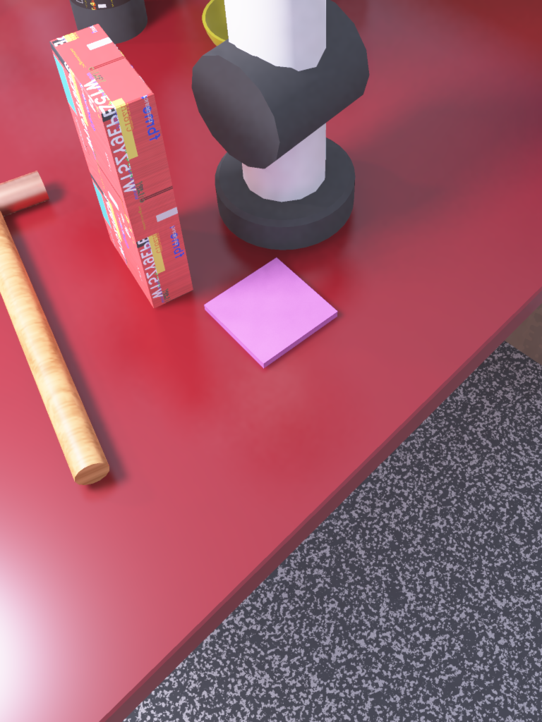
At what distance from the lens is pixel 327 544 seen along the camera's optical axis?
4.099 feet

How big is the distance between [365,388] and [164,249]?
18.2 cm

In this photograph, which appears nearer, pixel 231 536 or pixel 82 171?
pixel 231 536

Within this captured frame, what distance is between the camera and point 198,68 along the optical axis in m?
0.578

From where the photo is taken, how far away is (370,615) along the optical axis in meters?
1.185

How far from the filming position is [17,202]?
27.43 inches

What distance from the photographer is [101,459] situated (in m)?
0.546

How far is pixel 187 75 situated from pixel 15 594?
535 millimetres

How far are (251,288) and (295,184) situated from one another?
0.297 feet

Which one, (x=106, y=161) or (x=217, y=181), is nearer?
(x=106, y=161)

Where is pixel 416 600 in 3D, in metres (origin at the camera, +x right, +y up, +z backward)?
(0.217, -0.356, -1.194)

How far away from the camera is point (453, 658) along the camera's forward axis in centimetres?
114.6

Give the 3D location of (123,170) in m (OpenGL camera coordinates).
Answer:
(-0.096, 0.125, -0.525)

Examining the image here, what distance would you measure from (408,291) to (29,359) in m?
0.298

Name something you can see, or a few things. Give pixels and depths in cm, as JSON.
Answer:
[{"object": "tile", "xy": [270, 311], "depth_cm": 62.8}]

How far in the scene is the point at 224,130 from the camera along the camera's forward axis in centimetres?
60.7

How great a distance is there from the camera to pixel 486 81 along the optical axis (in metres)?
0.783

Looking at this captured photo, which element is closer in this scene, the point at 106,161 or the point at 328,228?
the point at 106,161
